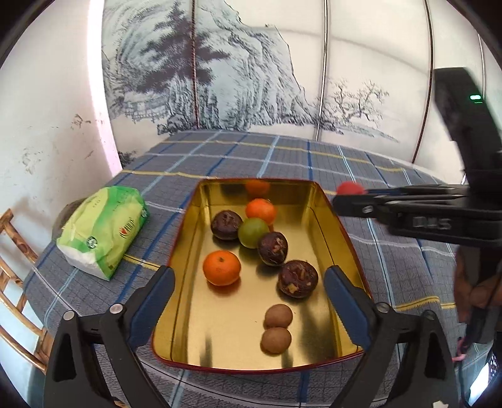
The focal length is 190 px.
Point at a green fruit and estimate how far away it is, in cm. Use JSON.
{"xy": [253, 233], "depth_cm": 21.8}
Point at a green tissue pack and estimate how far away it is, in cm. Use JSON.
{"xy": [104, 228], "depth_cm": 18.9}
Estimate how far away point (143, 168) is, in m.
0.422
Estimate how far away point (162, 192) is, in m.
0.335
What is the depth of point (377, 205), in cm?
11.5
